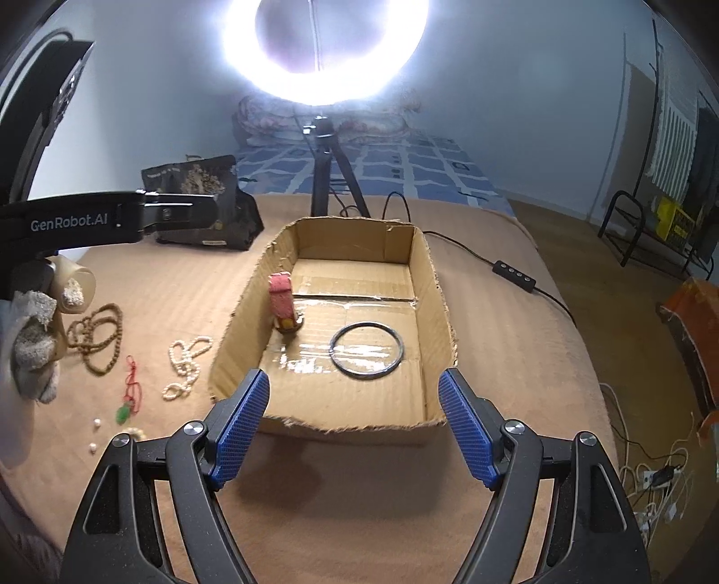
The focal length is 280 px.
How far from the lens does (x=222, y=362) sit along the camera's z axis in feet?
0.620

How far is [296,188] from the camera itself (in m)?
0.617

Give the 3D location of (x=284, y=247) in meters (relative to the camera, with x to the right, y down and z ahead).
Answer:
(-0.086, -0.063, 0.332)

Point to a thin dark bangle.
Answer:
(366, 344)

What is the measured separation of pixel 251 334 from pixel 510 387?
0.837 feet

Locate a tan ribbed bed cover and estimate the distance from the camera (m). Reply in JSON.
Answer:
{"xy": [188, 288], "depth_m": 0.336}

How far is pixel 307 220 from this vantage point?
0.343 m

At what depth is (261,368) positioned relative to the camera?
0.246 m

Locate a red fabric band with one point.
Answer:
(282, 297)

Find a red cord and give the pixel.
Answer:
(131,386)

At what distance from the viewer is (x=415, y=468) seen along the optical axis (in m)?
0.185

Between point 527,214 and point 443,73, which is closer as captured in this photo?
point 443,73

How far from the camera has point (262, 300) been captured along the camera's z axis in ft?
0.882

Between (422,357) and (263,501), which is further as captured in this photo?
(422,357)

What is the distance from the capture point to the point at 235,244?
0.395 m

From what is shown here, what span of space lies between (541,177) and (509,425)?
6.137ft

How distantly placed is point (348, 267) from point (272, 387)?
7.39 inches

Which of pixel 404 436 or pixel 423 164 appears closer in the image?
pixel 404 436

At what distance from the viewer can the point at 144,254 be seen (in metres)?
0.403

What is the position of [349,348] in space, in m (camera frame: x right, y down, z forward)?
(-0.004, 0.048, 0.266)

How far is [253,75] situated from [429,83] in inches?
51.97

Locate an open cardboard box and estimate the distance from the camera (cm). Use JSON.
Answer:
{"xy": [432, 288], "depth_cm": 26.0}
